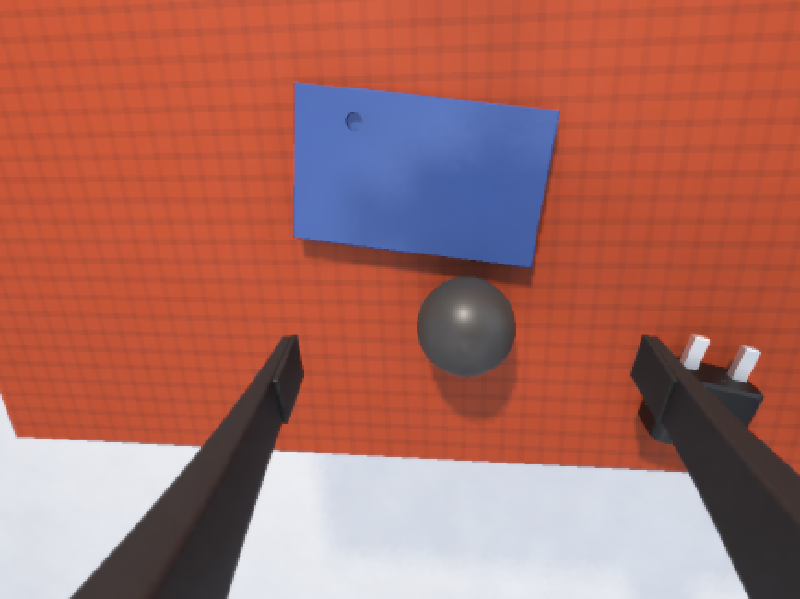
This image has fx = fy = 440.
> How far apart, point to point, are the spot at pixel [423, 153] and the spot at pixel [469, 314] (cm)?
7
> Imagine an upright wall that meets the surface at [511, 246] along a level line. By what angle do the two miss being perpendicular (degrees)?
0
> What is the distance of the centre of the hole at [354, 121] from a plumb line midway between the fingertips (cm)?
8
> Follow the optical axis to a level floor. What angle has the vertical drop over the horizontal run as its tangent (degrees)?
66
